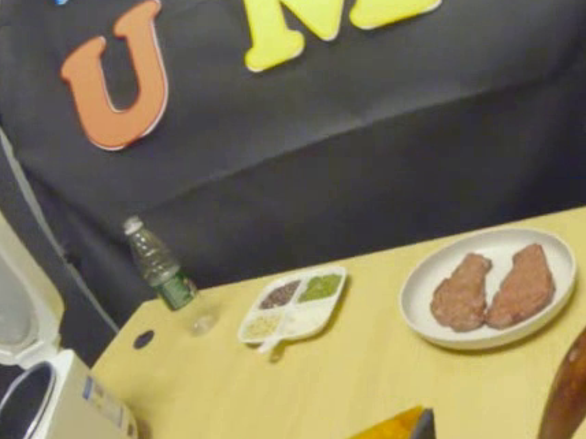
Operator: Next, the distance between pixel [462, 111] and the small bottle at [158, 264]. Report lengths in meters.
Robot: Somewhere around 0.547 m.
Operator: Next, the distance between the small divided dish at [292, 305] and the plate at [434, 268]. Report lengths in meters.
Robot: Somewhere around 0.219 m.
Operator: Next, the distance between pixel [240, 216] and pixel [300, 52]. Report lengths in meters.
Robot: Somewhere around 0.366 m.
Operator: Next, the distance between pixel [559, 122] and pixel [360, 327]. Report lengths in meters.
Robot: Somewhere around 0.464 m.
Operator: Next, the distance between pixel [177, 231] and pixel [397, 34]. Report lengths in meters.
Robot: Somewhere around 0.630 m.
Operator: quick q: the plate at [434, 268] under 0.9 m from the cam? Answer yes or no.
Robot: yes
